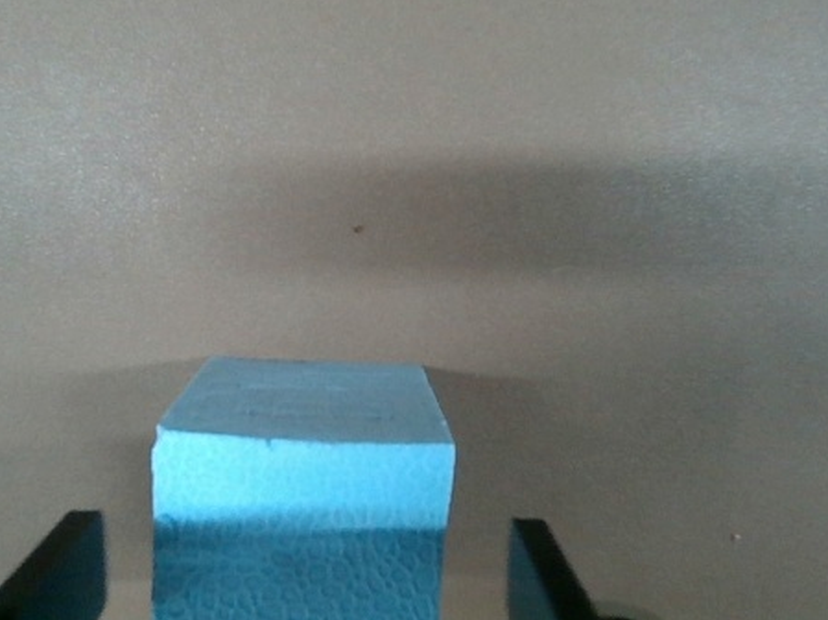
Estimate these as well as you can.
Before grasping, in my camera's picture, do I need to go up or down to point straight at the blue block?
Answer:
From the wrist cam's viewpoint, getting the tool on the blue block means going up.
